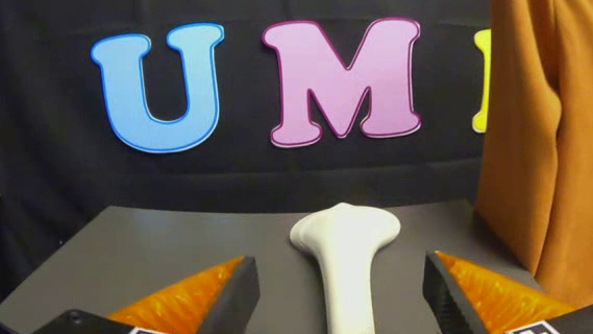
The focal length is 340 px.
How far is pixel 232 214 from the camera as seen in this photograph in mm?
434

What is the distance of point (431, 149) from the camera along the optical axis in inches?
32.28

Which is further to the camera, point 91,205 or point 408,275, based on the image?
point 91,205

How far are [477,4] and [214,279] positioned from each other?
2.990ft

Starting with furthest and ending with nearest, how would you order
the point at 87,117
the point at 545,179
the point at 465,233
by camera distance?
the point at 87,117, the point at 465,233, the point at 545,179

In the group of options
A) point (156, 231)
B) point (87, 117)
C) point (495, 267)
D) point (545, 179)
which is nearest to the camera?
point (545, 179)

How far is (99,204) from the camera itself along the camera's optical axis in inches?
31.21

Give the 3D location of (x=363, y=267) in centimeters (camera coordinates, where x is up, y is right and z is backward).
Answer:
(-10.2, 5.5, -28.3)

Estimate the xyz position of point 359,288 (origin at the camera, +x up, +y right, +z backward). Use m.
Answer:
(-0.116, 0.047, -0.262)

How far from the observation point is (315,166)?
0.811 meters

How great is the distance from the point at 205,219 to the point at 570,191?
40.7cm

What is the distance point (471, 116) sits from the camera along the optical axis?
0.795 m

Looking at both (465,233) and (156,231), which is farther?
(156,231)

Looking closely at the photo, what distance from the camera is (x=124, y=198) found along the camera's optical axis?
2.597 feet

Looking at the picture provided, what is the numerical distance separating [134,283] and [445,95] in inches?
30.86

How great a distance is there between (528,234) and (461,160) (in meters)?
0.638

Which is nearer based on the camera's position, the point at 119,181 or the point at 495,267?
the point at 495,267

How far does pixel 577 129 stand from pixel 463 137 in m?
0.633

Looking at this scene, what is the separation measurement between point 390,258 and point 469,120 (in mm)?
633

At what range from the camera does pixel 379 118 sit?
775mm

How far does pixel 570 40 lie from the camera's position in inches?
7.66

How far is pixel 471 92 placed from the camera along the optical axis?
2.531 ft

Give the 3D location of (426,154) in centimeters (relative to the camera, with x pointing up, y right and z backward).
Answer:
(2.9, 33.0, -82.5)
